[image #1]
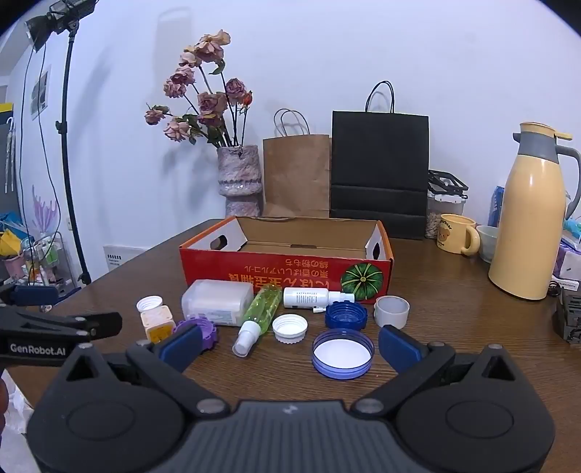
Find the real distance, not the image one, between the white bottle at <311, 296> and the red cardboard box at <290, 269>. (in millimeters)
around 51 millimeters
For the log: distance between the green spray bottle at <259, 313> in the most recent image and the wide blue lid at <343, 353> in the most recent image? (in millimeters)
around 112 millimeters
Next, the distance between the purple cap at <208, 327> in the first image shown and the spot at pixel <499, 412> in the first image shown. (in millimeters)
around 306 millimeters
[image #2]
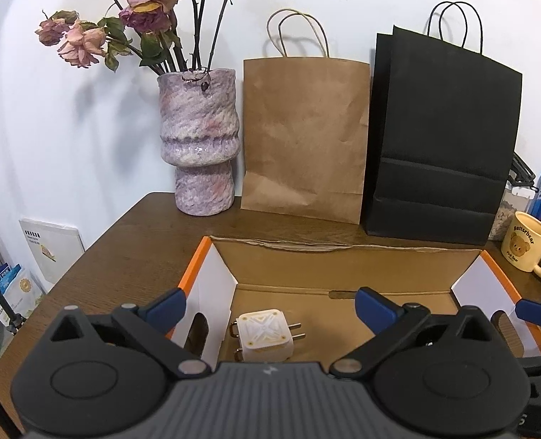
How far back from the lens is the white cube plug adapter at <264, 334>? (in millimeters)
around 208 millimeters
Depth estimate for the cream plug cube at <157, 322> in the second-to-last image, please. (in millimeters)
around 291 millimeters
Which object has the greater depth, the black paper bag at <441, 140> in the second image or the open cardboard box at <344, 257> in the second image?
the black paper bag
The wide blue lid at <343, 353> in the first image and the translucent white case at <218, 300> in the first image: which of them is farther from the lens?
the translucent white case
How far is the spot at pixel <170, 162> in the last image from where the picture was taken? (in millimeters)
around 393 millimeters
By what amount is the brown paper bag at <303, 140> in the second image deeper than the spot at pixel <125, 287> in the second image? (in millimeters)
around 115 millimeters
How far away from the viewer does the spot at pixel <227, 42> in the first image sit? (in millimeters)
around 457 millimeters
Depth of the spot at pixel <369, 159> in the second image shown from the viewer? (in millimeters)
around 408 millimeters
